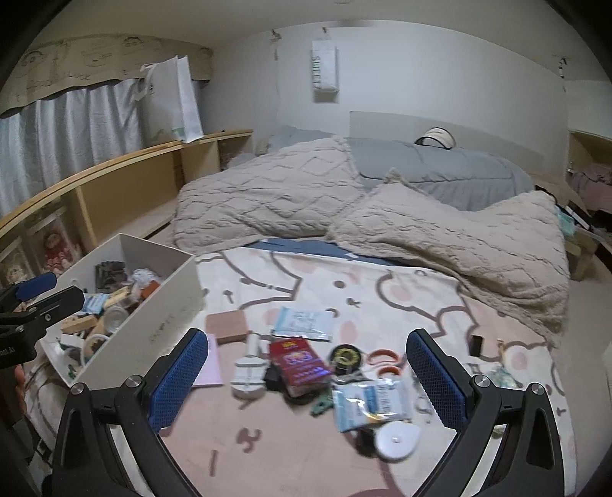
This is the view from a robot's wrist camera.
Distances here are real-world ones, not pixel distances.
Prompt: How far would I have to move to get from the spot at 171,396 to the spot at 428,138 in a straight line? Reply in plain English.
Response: roughly 108.2 cm

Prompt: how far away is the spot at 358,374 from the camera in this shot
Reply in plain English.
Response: The spot at 358,374 sits about 30.1 cm away.

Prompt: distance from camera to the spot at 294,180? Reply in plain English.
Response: That's 73.0 cm.

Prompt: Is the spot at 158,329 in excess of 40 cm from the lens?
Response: no

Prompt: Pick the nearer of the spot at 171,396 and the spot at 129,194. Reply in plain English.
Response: The spot at 171,396 is in front.

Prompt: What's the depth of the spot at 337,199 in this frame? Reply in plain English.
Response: I'd say 72.9 cm.

